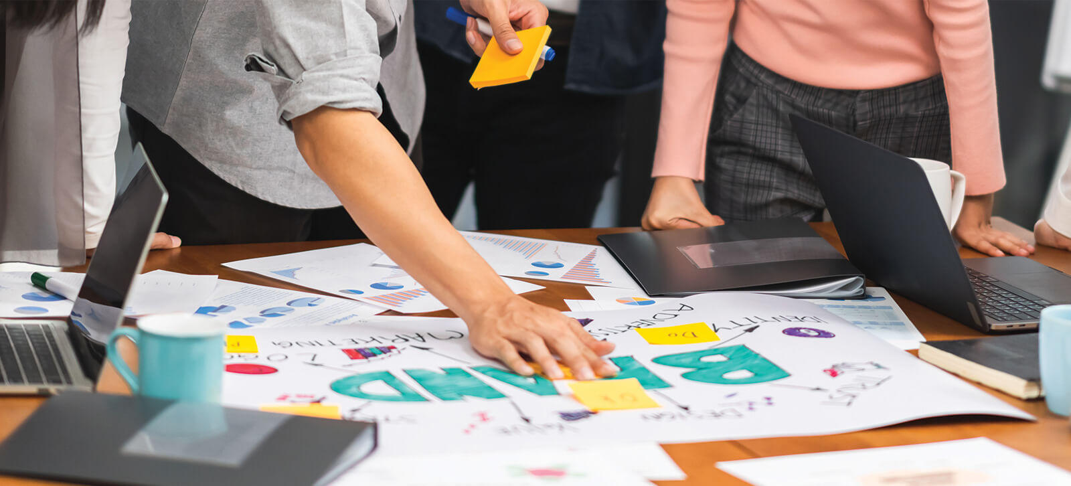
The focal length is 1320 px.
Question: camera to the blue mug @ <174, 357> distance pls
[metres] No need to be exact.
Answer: Approximately 1.2 meters.

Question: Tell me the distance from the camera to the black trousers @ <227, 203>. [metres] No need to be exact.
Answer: About 1.8 meters.

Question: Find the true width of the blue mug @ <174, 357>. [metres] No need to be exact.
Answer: Just about 0.1 meters.

